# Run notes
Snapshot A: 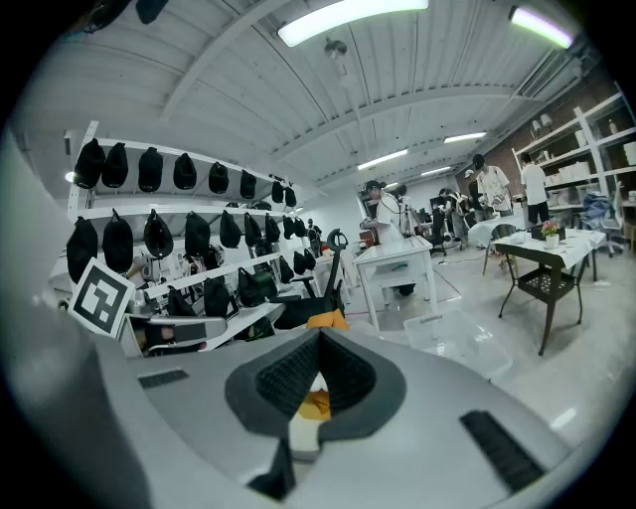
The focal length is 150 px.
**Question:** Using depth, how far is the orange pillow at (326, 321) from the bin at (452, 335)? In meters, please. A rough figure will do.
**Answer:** approx. 1.0 m

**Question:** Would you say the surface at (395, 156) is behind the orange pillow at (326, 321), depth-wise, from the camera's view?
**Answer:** yes

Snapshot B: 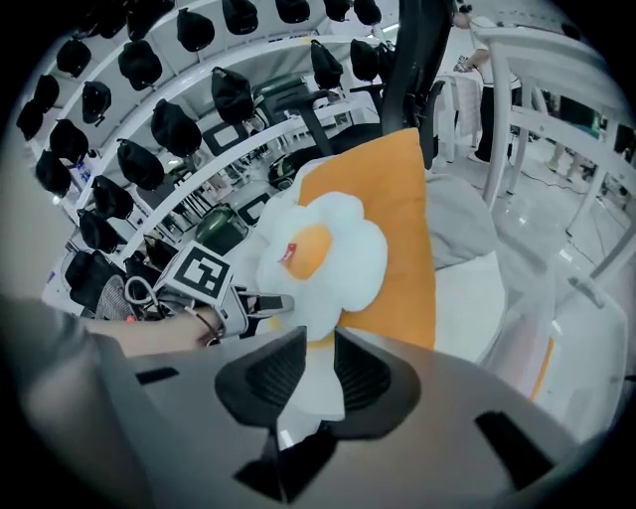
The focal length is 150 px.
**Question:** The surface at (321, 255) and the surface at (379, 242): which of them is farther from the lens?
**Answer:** the surface at (321, 255)

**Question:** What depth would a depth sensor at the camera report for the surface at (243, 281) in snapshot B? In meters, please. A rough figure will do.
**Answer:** approx. 0.6 m

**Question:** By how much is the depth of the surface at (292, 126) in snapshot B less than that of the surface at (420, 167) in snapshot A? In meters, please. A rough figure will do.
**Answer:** 3.8 m

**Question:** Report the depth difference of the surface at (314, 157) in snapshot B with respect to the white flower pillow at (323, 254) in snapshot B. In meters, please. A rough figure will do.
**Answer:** approx. 0.4 m

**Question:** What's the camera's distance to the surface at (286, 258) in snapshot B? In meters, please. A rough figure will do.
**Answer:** approx. 0.3 m

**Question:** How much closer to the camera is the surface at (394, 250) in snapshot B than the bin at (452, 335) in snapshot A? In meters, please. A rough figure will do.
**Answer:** 0.6 m

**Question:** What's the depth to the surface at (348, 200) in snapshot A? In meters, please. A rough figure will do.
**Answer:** approx. 4.8 m

